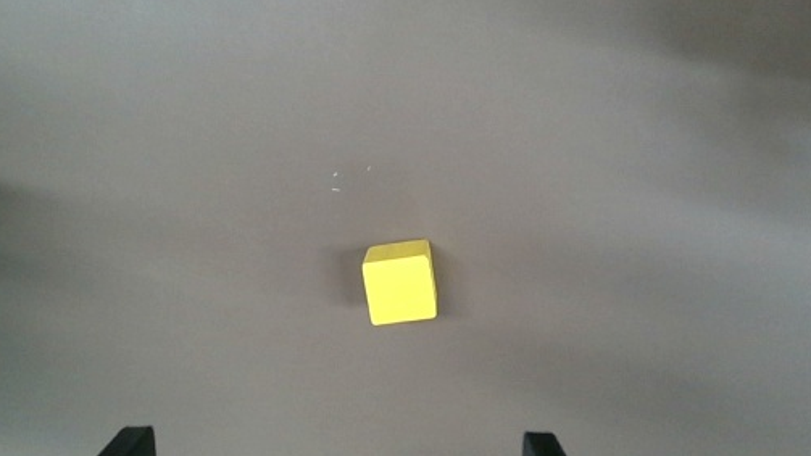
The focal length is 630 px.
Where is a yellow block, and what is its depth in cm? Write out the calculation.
Pixel: (399, 269)
Endpoints: (366, 287), (432, 278)
Size in the image = sqrt((432 - 366)^2 + (287 - 278)^2) = 67 px
True size: about 4.8 cm
Distance from the camera = focal length * true size / size in the image = 630 * 4.8 / 67 = 45.1 cm
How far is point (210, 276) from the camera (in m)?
0.52
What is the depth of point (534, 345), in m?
0.52
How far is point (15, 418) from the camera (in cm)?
57.0
